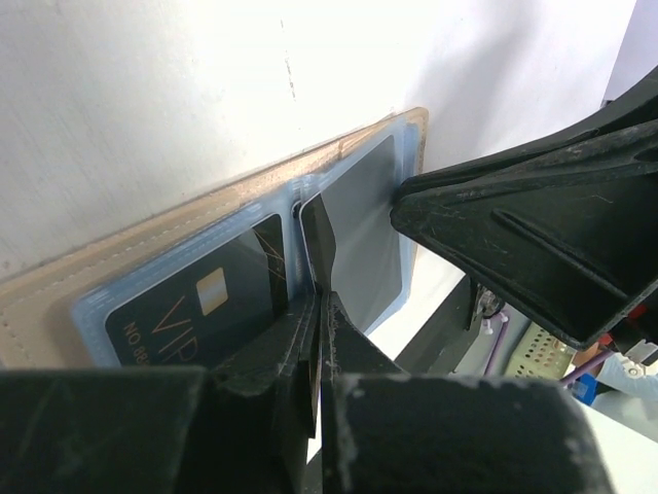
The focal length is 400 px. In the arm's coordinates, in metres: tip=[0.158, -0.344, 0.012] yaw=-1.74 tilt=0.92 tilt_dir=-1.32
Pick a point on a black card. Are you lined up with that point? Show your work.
Black card: pixel (199, 314)
Going straight down, the gripper lands at: (310, 289)
Error right in the picture ≈ -0.049 m
Error up in the picture ≈ 0.024 m (measured parallel to the ground, though from here the point appears below the landing spot)
Picture right, in the arm's axes = (cos(yaw), sin(yaw)) = (cos(-1.74), sin(-1.74)) = (-0.168, -0.986)
Picture up, in the arm's axes = (-sin(yaw), cos(yaw)) = (0.986, -0.168)
Move = error right * picture right + error up * picture up = -0.049 * (-0.168, -0.986) + 0.024 * (0.986, -0.168) = (0.032, 0.044) m
New position = tip + move = (0.158, -0.344) + (0.032, 0.044) = (0.190, -0.300) m
Length of the move = sqrt(0.032^2 + 0.044^2) = 0.054 m
Lined up (within 0.02 m)? 0.054 >= 0.02, so no
